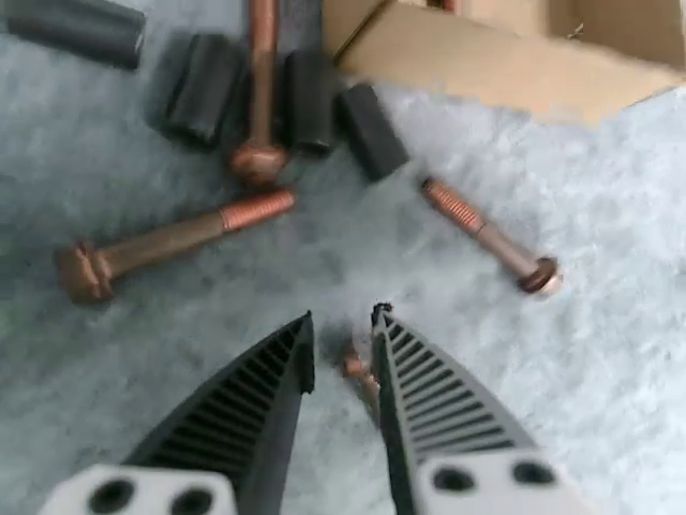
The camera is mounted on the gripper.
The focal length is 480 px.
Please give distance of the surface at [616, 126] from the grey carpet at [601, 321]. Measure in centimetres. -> ~11.0 cm
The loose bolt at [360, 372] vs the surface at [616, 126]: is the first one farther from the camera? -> no
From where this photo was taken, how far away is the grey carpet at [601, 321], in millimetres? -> ~237 mm
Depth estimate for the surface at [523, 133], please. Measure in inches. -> ~9.2 in
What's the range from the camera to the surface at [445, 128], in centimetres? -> ~21.1 cm
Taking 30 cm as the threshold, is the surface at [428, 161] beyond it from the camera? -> no
